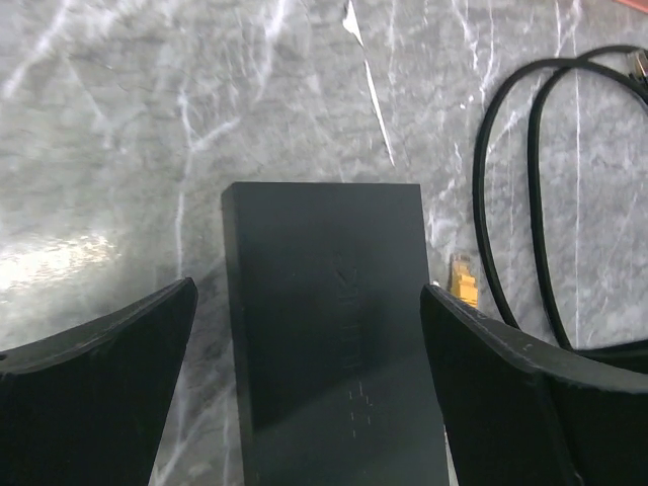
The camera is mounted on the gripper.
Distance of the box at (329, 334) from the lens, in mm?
177 mm

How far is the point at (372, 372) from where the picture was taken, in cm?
18.6 cm

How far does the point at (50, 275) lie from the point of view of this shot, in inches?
6.1 in

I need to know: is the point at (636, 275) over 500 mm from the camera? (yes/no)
no

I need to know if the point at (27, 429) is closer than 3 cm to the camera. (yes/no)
no

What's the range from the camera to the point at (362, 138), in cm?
22.5 cm

